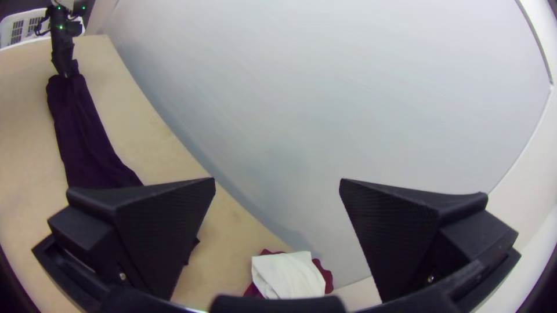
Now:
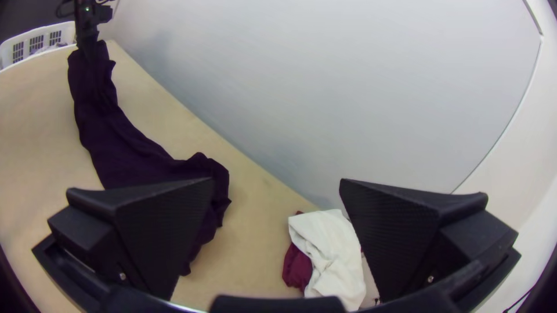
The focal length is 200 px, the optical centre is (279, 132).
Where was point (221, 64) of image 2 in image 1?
[206, 81]
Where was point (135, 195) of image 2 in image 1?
on the gripper
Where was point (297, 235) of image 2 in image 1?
[259, 276]
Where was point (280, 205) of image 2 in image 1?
[247, 241]
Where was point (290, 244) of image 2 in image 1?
[251, 284]
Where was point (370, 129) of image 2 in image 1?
[354, 172]
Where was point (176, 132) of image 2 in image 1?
[149, 151]
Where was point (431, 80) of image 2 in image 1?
[429, 127]
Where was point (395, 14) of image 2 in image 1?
[402, 50]
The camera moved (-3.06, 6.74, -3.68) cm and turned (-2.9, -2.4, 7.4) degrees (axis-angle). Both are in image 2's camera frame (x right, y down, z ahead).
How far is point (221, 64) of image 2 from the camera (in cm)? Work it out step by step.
Match in image 1: (206, 81)
Lens distortion: too large to triangulate
Depth ~ 62.6 cm
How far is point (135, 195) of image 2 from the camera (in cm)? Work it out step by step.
Match in image 1: it moves with the camera, so can't triangulate
Depth ~ 4.9 cm
